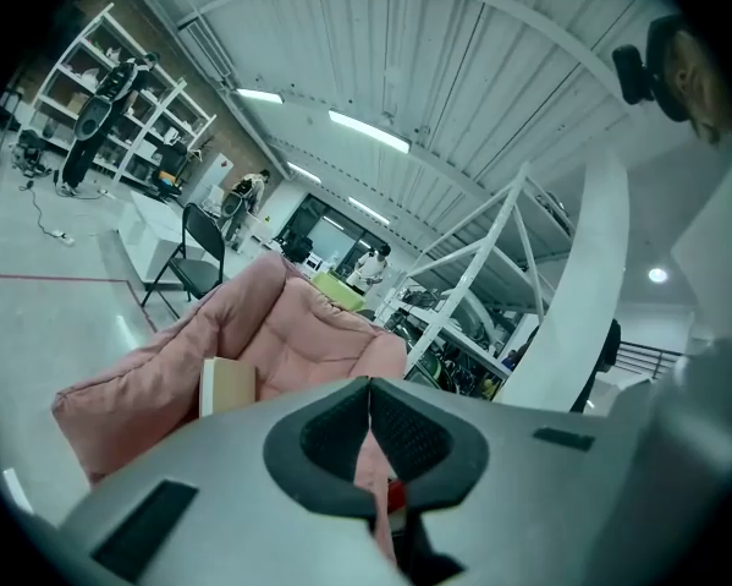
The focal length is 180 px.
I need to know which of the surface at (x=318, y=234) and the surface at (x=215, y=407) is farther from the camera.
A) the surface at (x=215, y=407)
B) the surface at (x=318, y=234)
B) the surface at (x=318, y=234)
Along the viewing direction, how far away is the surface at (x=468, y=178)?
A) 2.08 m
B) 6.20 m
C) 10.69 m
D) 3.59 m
A) 2.08 m
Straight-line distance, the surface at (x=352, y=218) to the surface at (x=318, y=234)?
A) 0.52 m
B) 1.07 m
B) 1.07 m
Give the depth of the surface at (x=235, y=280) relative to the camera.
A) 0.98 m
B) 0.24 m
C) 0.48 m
C) 0.48 m
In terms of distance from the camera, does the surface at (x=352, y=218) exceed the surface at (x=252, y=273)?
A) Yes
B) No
A) Yes
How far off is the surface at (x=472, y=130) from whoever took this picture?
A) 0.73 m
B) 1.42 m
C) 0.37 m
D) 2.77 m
B) 1.42 m
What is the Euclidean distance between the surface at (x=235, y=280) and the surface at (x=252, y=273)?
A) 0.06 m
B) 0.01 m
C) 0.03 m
A) 0.06 m
